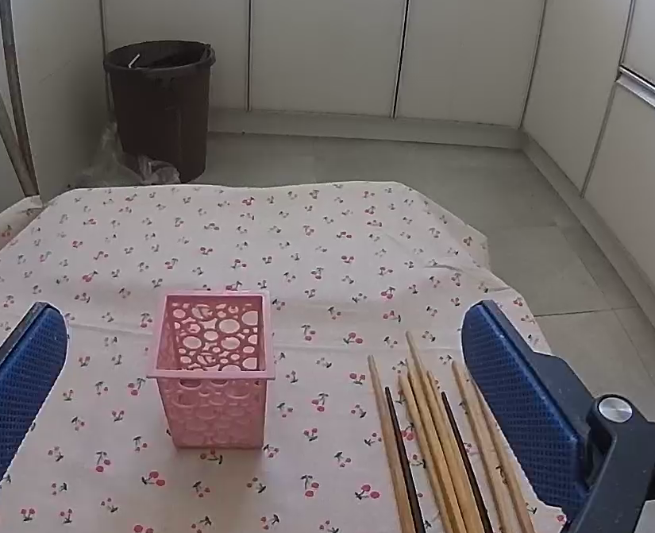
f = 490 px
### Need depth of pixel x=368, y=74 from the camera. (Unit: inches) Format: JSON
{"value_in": 48.2}

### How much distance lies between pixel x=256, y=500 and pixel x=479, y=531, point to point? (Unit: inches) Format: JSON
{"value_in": 6.3}

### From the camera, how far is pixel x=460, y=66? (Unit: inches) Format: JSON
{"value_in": 48.1}

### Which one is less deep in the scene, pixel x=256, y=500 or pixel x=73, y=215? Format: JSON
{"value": "pixel x=256, y=500"}

